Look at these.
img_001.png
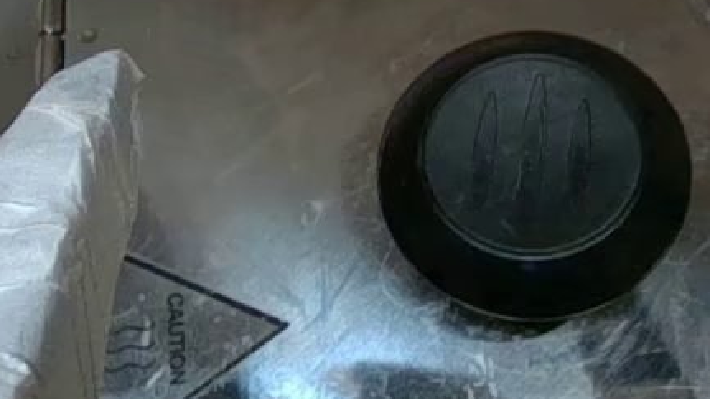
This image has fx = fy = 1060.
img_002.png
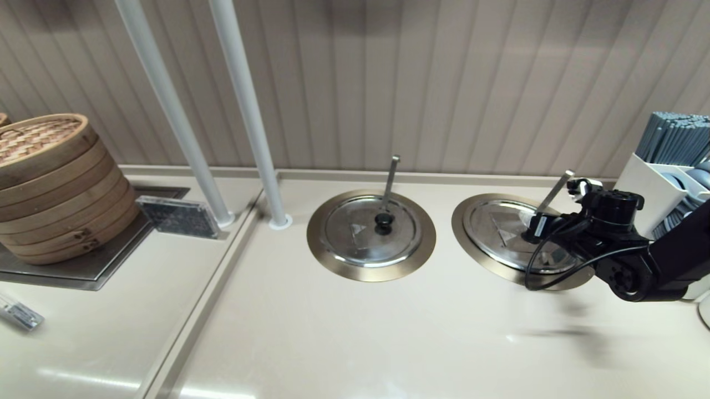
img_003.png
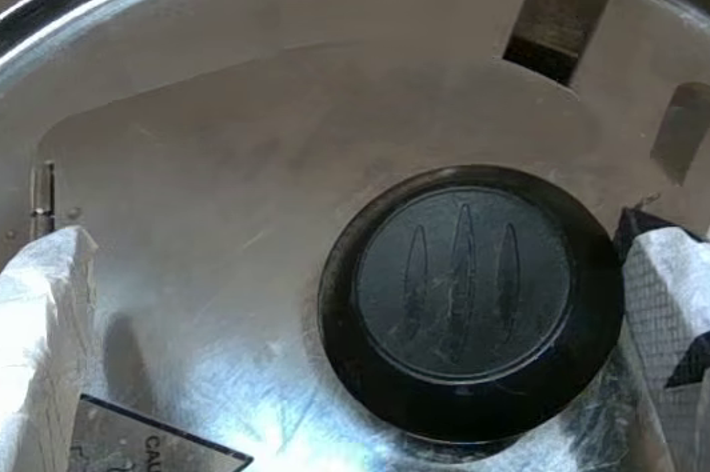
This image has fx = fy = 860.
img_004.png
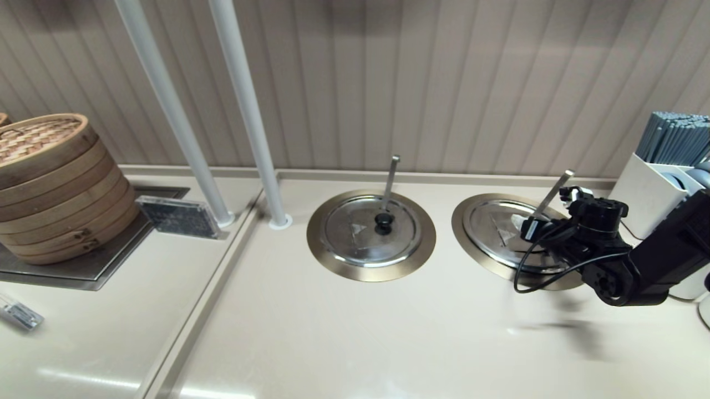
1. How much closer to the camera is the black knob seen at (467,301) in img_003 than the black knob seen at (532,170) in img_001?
5.8 cm
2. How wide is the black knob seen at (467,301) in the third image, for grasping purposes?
3.1 cm
